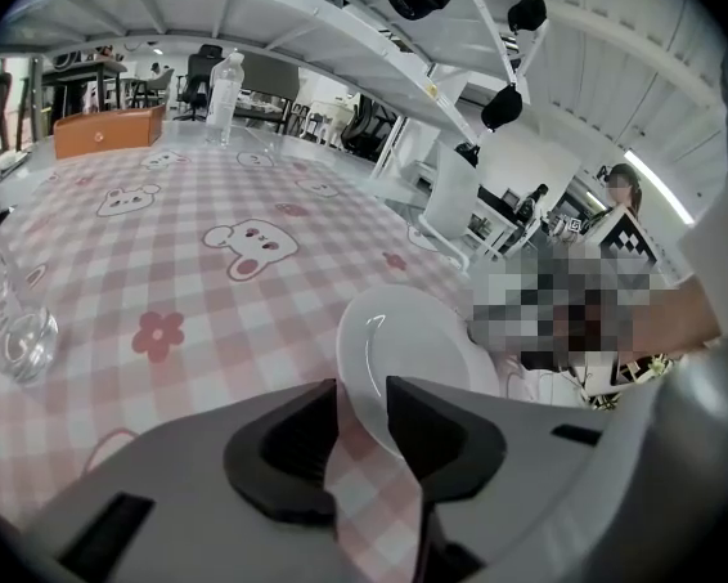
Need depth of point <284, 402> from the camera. 0.079 m
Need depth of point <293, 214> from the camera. 0.231 m
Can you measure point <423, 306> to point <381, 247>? 0.110 m
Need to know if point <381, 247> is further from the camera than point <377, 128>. no
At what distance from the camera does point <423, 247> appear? 0.313 m
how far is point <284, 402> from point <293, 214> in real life 0.222 m
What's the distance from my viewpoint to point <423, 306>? 0.187 m
